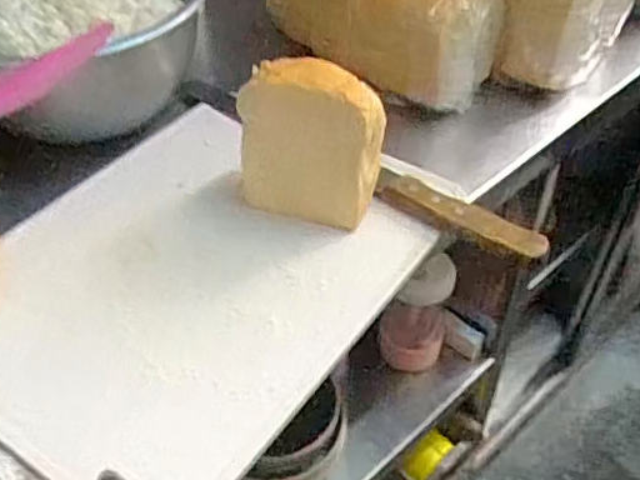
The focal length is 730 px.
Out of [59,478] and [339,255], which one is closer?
[59,478]

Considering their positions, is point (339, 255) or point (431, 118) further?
point (431, 118)

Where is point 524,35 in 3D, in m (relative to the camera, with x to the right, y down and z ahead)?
(0.179, -0.179, 0.638)

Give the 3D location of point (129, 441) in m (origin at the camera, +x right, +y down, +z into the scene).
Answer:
(-0.109, 0.115, 0.412)

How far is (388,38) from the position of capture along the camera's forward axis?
629 mm

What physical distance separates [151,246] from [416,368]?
1.607ft

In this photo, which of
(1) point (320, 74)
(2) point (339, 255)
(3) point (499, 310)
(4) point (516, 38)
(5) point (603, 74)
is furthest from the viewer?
(3) point (499, 310)

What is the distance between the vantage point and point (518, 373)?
4.243 feet

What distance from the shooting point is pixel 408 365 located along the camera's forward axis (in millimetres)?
918

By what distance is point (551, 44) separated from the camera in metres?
0.65

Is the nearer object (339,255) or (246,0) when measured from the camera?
(339,255)

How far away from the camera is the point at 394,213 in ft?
1.80

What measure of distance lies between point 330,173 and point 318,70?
7.4cm

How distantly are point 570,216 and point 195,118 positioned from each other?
64.8 centimetres

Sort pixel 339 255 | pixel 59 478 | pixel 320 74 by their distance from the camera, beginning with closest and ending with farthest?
1. pixel 59 478
2. pixel 320 74
3. pixel 339 255

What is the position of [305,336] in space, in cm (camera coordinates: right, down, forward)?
(-1.0, 6.3, 47.2)

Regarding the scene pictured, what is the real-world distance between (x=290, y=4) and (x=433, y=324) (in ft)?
1.43

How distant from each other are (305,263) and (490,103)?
10.21 inches

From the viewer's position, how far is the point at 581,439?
1.39 meters

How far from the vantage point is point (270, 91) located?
484 millimetres

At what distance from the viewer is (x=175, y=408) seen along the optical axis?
430 mm

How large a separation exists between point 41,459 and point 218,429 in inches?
3.86

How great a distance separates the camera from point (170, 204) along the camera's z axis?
55.7cm
